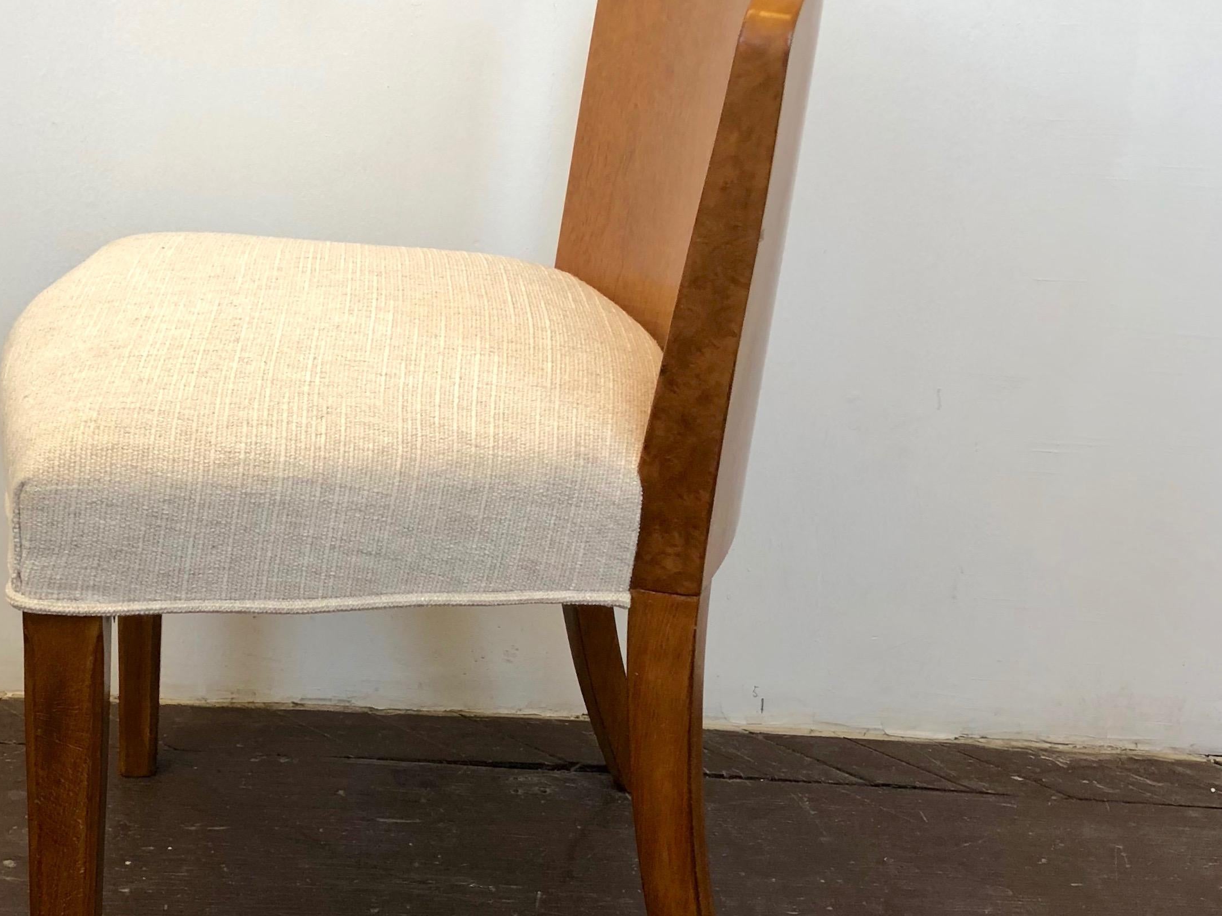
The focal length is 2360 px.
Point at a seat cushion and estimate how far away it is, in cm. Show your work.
Pixel: (321, 432)
Edges: (8, 432), (640, 432)
Apparent size = 640 - 8 = 632 px
True size: about 42.3 cm
Depth = focal length * true size / apparent size = 2360 * 42.3 / 632 = 158.0 cm
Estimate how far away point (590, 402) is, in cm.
161.0
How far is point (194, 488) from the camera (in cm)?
154.5
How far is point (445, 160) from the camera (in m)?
2.141
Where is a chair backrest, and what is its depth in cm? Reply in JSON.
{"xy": [693, 199], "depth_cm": 167.1}
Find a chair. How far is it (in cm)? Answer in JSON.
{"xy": [434, 450], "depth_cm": 156.3}
